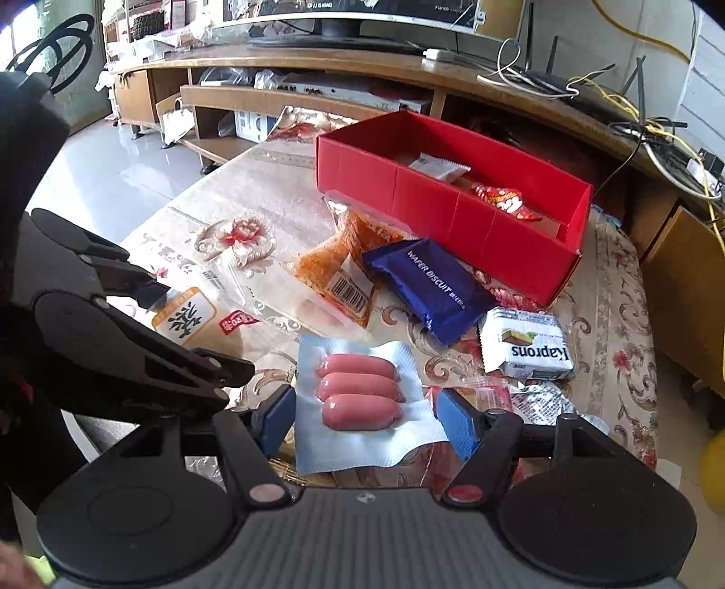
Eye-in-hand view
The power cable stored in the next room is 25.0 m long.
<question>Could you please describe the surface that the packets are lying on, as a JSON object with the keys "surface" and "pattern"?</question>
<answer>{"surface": "cloth-covered table", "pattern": "floral"}</answer>
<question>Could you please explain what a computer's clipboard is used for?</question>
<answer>A clipboard temporarily holds copied or cut content so that it can be pasted elsewhere.</answer>
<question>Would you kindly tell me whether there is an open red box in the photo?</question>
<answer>Yes, there is an open red box in the photo.</answer>
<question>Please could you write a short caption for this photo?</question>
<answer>A robot gripper reaches over an assortment of packaged foods on a patterned tabletop.</answer>
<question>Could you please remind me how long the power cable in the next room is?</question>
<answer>The power cable in the next room is 25.0 m long.</answer>
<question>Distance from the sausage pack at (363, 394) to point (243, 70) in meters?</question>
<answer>0.794m.</answer>
